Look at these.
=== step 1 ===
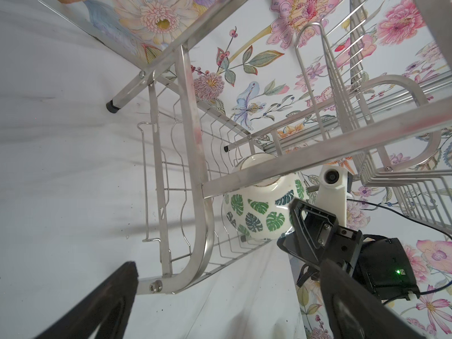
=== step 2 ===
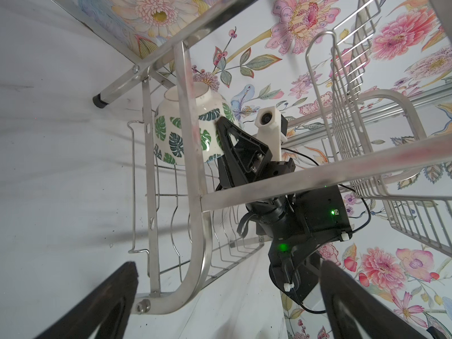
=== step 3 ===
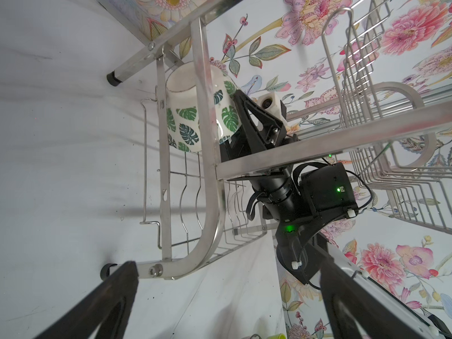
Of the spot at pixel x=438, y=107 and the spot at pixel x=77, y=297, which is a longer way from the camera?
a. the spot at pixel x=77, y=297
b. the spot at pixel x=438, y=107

a

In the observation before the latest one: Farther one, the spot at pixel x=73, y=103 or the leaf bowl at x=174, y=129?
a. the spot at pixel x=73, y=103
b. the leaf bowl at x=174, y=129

a

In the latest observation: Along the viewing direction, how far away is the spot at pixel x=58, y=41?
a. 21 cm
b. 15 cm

a

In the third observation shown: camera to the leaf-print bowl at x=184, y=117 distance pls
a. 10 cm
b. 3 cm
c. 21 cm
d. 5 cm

c

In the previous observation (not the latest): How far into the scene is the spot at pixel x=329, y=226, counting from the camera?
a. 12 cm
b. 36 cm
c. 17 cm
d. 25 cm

d

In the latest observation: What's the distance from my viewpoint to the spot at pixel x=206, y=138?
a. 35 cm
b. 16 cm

b

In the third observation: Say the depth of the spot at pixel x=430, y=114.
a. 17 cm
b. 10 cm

b

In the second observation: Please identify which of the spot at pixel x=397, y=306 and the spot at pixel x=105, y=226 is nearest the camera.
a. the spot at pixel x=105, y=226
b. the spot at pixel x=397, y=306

a

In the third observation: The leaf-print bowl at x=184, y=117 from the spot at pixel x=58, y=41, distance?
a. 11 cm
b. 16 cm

b

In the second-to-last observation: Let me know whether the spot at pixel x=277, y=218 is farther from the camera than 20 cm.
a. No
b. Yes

b

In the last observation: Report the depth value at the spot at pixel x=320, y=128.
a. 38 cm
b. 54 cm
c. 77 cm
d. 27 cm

c

